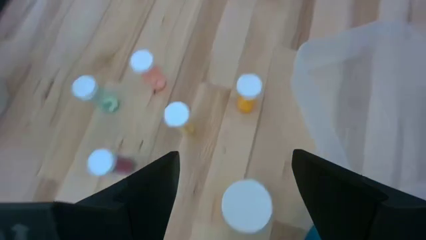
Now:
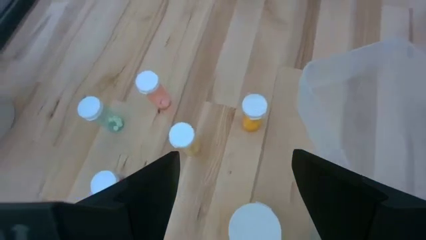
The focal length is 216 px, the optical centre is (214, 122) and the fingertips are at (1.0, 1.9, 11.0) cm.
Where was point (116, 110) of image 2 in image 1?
[111, 90]
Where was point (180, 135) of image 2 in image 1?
[175, 114]
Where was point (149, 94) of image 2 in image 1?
[144, 74]
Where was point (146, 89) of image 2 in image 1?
[141, 70]
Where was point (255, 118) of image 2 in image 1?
[250, 99]
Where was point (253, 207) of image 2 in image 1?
[246, 184]
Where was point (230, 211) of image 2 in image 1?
[224, 187]
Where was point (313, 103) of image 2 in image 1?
[307, 84]
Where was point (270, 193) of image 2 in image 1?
[263, 171]
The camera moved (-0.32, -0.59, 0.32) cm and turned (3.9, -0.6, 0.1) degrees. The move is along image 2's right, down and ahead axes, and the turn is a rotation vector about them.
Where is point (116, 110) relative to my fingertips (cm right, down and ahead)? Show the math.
Match in image 1: (111, 90)
Lens distortion: small
Corrected for the turn = (111, 90) rotated by (-3.9, 0.6, -0.1) degrees = (114, 105)
Shift in y = 105 - 110 = -5 px, too small to triangulate
Depth by eye ≈ 30.4 cm
Right of the camera = (x - centre x) × depth / focal length = (116 - 214) × 30.4 / 216 = -13.8 cm
Down from the camera = (y - centre y) × depth / focal length = (110 - 122) × 30.4 / 216 = -1.7 cm
From the fingertips = (right, down, depth) - fingertips = (-13.8, -1.7, 30.4) - (1.0, 1.9, 11.0) = (-14.8, -3.6, 19.4) cm
Is that point where the fingertips would close? no
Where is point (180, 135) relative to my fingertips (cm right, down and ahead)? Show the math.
Match in image 1: (175, 114)
Lens distortion: small
Corrected for the turn = (175, 114) rotated by (-3.9, 0.6, -0.1) degrees = (177, 129)
Shift in y = 129 - 135 = -6 px, too small to triangulate
Depth by eye ≈ 22.0 cm
Right of the camera = (x - centre x) × depth / focal length = (180 - 214) × 22.0 / 216 = -3.5 cm
Down from the camera = (y - centre y) × depth / focal length = (135 - 122) × 22.0 / 216 = 1.3 cm
From the fingertips = (right, down, depth) - fingertips = (-3.5, 1.3, 22.0) - (1.0, 1.9, 11.0) = (-4.5, -0.6, 11.0) cm
Is that point where the fingertips would close? no
